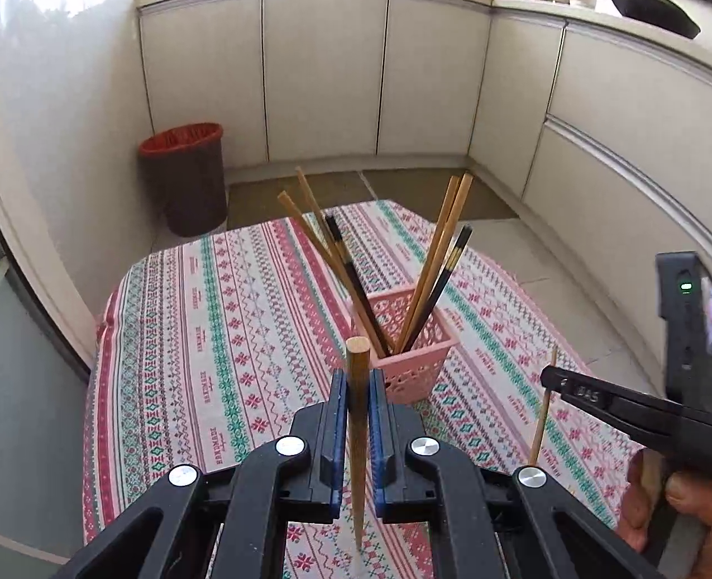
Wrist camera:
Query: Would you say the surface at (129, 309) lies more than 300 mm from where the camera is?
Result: yep
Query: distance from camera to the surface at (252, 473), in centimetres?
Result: 7.1 cm
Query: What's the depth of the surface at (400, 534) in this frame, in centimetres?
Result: 24.3 cm
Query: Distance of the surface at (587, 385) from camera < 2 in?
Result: nope
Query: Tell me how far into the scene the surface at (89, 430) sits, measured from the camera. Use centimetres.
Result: 27.5 cm
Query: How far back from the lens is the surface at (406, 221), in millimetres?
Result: 577 mm
